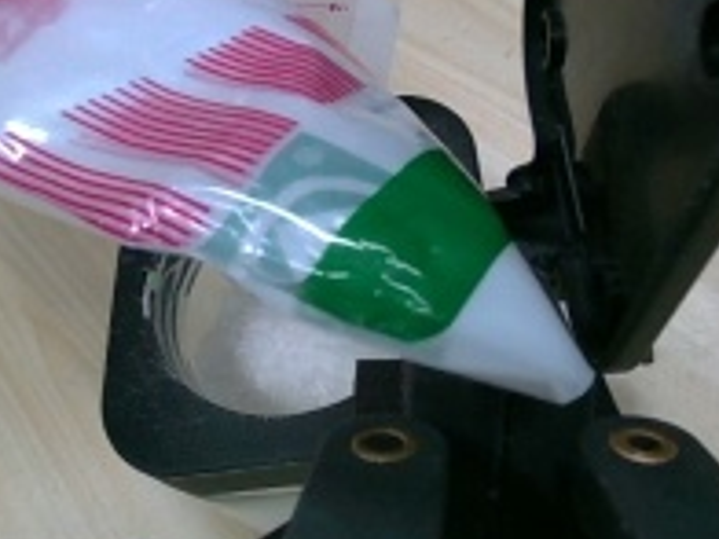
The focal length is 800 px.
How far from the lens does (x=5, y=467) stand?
24.2 centimetres

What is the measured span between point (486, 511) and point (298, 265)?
0.101ft

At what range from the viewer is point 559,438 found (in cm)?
8.2

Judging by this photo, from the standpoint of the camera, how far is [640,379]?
0.205m

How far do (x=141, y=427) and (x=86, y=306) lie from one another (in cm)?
13.2

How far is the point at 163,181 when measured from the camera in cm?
9.6

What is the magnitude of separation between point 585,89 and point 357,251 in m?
0.039

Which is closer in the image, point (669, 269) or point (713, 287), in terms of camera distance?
point (669, 269)

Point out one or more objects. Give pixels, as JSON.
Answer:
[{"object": "small clear jar", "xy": [236, 353]}]

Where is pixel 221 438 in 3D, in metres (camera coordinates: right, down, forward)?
(-0.023, 0.028, 0.136)

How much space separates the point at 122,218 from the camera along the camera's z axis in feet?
0.317

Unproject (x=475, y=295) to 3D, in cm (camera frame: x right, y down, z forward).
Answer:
(1.1, 0.3, 7.7)

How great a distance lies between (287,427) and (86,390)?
5.29 inches

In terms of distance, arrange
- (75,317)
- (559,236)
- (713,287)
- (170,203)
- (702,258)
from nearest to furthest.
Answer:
(702,258)
(170,203)
(559,236)
(713,287)
(75,317)

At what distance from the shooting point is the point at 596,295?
3.55 inches

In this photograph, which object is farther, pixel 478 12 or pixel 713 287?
pixel 478 12

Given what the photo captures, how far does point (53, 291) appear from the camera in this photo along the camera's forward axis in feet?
0.881

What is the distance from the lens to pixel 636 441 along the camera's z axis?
73 mm
